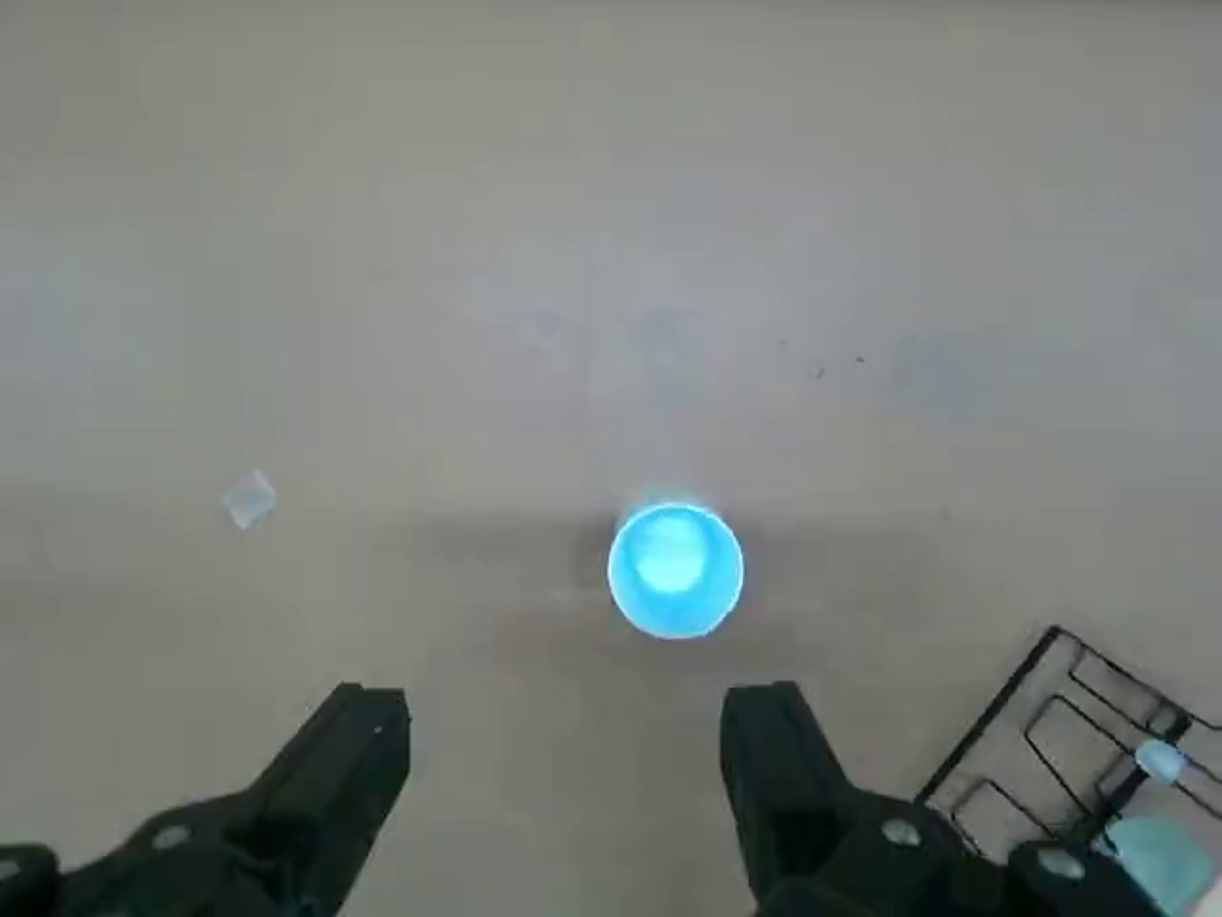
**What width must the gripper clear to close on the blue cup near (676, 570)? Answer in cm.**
About 10cm, judging by the image.

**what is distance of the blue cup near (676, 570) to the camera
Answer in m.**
It's 0.56m away.

